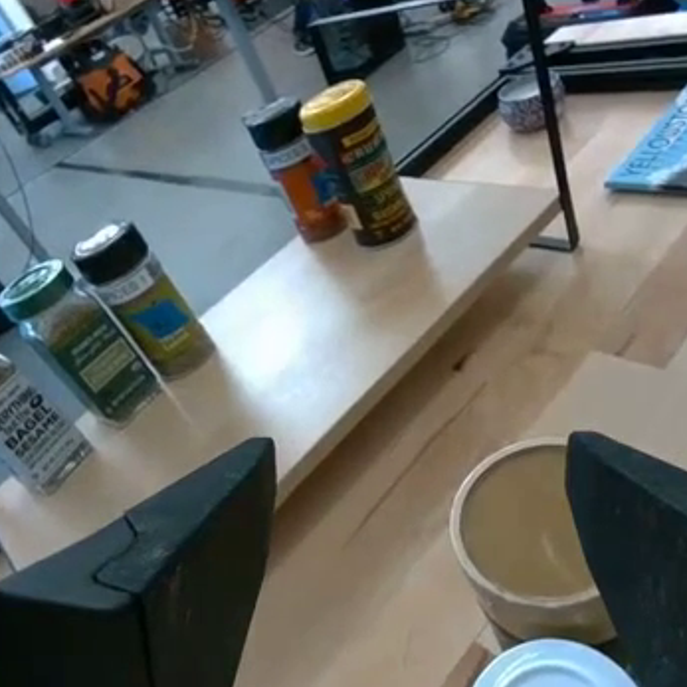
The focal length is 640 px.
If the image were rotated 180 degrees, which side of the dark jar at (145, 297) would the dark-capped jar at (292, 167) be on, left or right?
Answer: Left.
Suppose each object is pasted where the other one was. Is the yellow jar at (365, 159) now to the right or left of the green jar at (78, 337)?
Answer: Left.
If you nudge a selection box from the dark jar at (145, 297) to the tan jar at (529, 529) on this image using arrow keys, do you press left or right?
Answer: Right.
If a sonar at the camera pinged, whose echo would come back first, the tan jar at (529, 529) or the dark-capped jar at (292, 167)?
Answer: The tan jar.
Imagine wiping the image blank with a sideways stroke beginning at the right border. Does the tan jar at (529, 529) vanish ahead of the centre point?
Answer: Yes.
